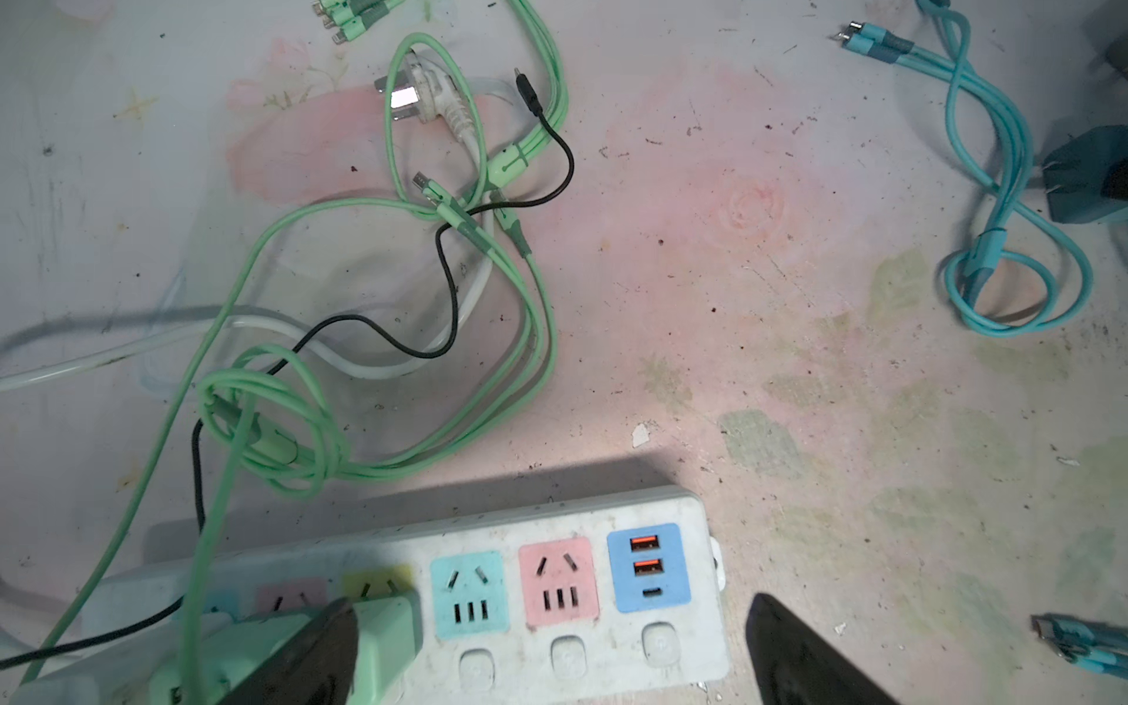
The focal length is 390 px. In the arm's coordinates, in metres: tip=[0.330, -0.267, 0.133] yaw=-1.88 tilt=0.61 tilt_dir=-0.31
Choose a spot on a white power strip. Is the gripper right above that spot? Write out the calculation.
White power strip: at (570, 596)
Going straight down, the gripper lands at: (544, 532)
Error right in the image ~ 0.012 m
Error up in the image ~ -0.027 m
Image right, in the arm's axes = (cos(yaw), sin(yaw)) = (cos(-1.88), sin(-1.88)) = (-0.304, -0.953)
Image up, in the arm's axes = (-sin(yaw), cos(yaw)) = (0.953, -0.304)
Move = error right * image right + error up * image up = 0.012 * (-0.304, -0.953) + (-0.027) * (0.953, -0.304) = (-0.029, -0.003) m
Target = tip + move = (0.330, -0.267) + (-0.029, -0.003) = (0.301, -0.270) m
Distance to move = sqrt((-0.029)**2 + (-0.003)**2) = 0.029 m
Lined up (within 0.02 m)? 0.029 >= 0.02, so no
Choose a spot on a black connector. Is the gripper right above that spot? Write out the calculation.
Black connector: at (526, 91)
Going straight down, the gripper lands at: (544, 532)
Error right in the image ~ -0.010 m
Error up in the image ~ 0.222 m
Image right, in the arm's axes = (cos(yaw), sin(yaw)) = (cos(-1.88), sin(-1.88)) = (-0.304, -0.953)
Image up, in the arm's axes = (-sin(yaw), cos(yaw)) = (0.953, -0.304)
Move = error right * image right + error up * image up = -0.010 * (-0.304, -0.953) + 0.222 * (0.953, -0.304) = (0.215, -0.058) m
Target = tip + move = (0.330, -0.267) + (0.215, -0.058) = (0.545, -0.325) m
Distance to move = sqrt(0.215**2 + (-0.058)**2) = 0.223 m
Lined up (within 0.02 m)? 0.223 >= 0.02, so no
